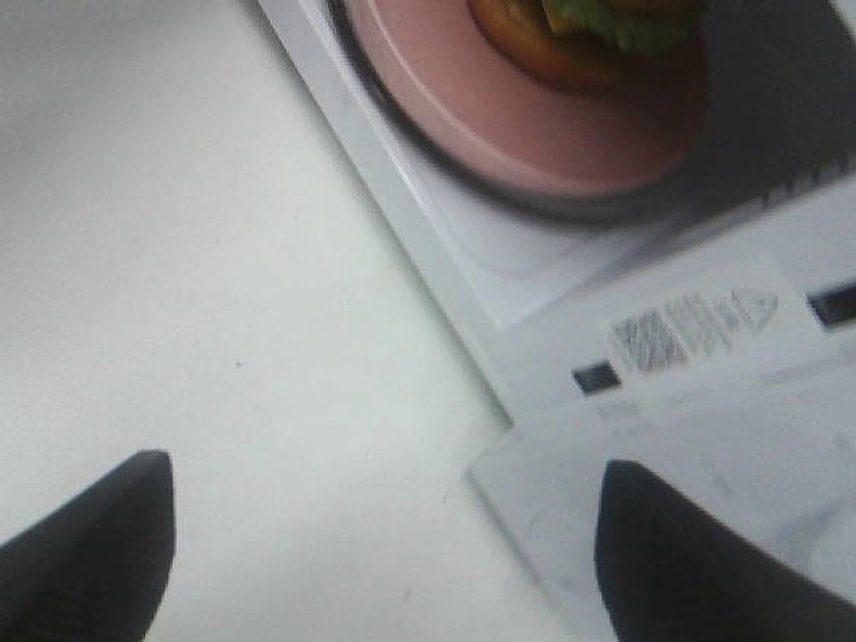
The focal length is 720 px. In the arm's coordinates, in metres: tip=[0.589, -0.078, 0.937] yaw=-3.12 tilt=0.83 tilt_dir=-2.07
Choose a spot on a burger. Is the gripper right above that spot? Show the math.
Burger: pixel (576, 43)
Spot straight below the gripper: (153, 542)
Offset right in the picture ≈ 0.145 m
Offset up in the picture ≈ 0.218 m
Picture right, in the arm's axes = (cos(yaw), sin(yaw)) = (cos(-3.12), sin(-3.12)) = (-1.000, -0.022)
Picture up, in the arm's axes = (-sin(yaw), cos(yaw)) = (0.022, -1.000)
Move = offset right · picture right + offset up · picture up = 0.145 · (-1.000, -0.022) + 0.218 · (0.022, -1.000) = (-0.140, -0.221) m
Target = tip + move = (0.589, -0.078) + (-0.140, -0.221) = (0.449, -0.299) m
Length of the move = √((-0.140)² + (-0.221)²) = 0.262 m
Lined up (within 0.02 m)? 0.262 ≥ 0.02, so no
